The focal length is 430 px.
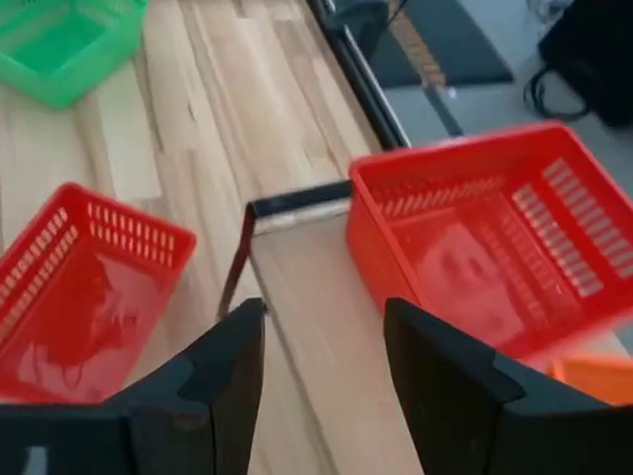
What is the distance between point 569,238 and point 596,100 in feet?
7.20

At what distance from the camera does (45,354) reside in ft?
1.01

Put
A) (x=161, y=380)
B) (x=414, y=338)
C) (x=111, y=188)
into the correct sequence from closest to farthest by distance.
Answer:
(x=161, y=380), (x=414, y=338), (x=111, y=188)

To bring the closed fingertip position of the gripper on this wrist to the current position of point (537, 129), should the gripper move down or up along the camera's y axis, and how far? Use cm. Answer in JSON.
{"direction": "up", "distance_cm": 8.0}

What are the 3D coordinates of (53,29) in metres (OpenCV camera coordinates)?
(-0.291, -0.230, 0.454)

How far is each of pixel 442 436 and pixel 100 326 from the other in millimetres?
317

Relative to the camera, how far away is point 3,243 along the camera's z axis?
337 millimetres

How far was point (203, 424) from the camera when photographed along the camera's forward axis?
0.05 metres

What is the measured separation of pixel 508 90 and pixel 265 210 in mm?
2161

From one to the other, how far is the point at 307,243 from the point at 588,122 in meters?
2.27

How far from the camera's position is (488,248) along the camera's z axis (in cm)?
27.2

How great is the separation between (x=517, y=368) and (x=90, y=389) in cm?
32.2

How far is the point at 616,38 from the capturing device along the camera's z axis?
6.177 ft

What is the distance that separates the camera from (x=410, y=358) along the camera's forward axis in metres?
0.09

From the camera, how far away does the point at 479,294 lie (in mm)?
255

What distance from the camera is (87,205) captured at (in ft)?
1.07

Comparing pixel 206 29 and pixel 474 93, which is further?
pixel 474 93

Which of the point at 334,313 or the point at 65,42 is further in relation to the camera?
the point at 65,42

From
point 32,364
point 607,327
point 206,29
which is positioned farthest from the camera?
point 206,29

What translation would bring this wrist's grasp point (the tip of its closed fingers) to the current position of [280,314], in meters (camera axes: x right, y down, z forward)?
(-0.023, 0.021, 0.112)

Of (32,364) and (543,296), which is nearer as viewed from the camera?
(543,296)

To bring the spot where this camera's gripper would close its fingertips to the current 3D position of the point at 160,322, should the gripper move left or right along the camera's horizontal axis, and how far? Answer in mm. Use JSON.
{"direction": "left", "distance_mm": 132}

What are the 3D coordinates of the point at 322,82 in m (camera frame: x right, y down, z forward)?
(0.007, -0.192, 0.533)

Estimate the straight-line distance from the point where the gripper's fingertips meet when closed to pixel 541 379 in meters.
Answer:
0.05

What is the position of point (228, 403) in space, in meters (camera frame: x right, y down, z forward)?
(-0.013, 0.025, 0.064)

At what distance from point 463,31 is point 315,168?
6.918 feet

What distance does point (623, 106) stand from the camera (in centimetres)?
196.1
